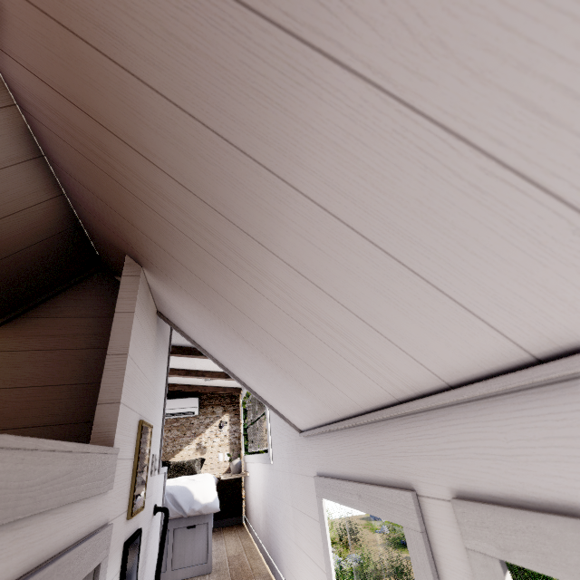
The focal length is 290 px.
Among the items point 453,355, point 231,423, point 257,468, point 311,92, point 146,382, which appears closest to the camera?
point 311,92

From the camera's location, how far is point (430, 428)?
0.84 metres

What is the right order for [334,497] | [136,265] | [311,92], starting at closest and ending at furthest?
[311,92] < [334,497] < [136,265]

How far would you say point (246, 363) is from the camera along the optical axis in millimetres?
1678

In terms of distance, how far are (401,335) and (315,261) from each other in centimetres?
28

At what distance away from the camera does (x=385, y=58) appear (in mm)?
384

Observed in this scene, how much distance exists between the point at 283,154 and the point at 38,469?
875mm

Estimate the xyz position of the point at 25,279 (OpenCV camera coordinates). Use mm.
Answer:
(-1595, -63, 1751)

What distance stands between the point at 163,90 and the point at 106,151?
490mm

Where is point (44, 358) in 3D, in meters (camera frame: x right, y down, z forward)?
(-1.51, 0.42, 1.78)

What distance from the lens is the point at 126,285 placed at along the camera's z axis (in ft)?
5.13

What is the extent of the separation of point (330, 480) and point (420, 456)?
0.78m

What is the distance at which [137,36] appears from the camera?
601 mm

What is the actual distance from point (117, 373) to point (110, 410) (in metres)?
0.16

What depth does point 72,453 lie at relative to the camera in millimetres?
810

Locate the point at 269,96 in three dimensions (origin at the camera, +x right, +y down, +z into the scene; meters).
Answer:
(-0.04, -0.34, 0.51)

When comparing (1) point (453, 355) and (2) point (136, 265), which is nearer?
(1) point (453, 355)

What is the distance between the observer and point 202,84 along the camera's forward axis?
583mm

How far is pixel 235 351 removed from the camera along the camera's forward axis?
5.38ft

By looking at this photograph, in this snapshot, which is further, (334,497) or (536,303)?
(334,497)

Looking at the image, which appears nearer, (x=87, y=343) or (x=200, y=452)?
(x=87, y=343)

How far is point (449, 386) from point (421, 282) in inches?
13.4

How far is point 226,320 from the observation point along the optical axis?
1.40 meters
